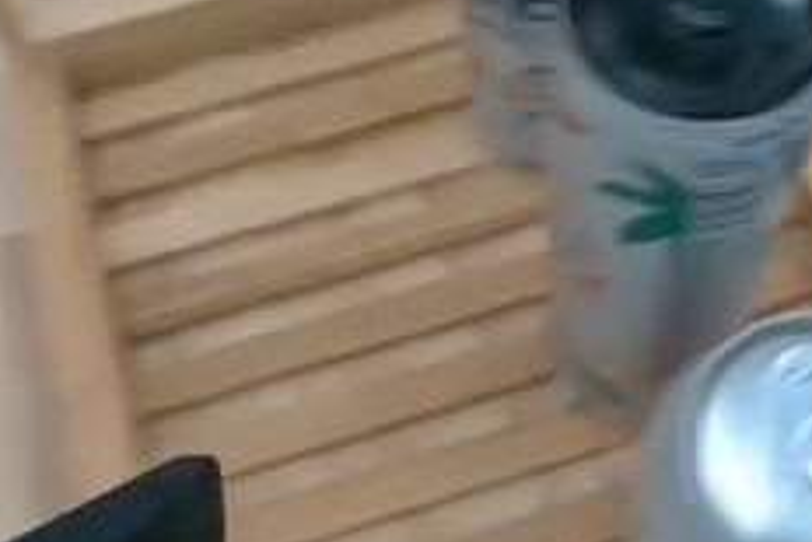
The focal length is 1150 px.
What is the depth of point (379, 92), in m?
0.400
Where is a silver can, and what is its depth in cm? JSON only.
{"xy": [803, 508], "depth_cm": 20.5}
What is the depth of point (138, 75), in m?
0.403
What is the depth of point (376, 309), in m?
0.364
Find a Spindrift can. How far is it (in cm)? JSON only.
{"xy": [694, 85], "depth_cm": 21.3}
